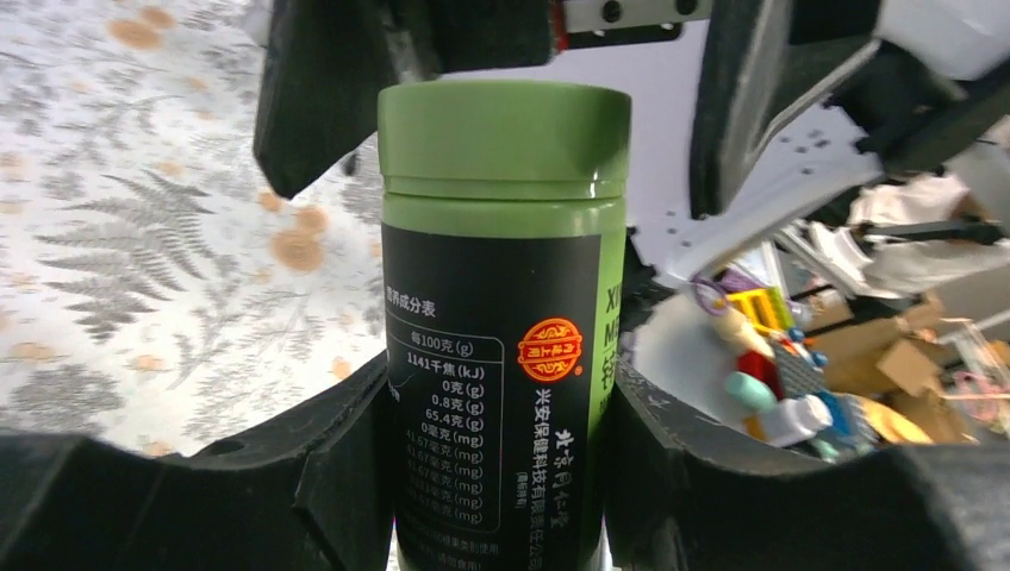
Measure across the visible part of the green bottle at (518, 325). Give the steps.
Real size ≈ 4.6 cm
Edge pixels: (386, 325), (617, 325)
Apparent size = 617 - 386 = 231 px
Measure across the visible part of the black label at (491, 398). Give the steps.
Real size ≈ 3.9 cm
Edge pixels: (394, 398), (591, 398)
Apparent size = 591 - 394 = 197 px
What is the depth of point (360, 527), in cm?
9.5
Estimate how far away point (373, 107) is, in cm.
14.3
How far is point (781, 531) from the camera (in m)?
0.051
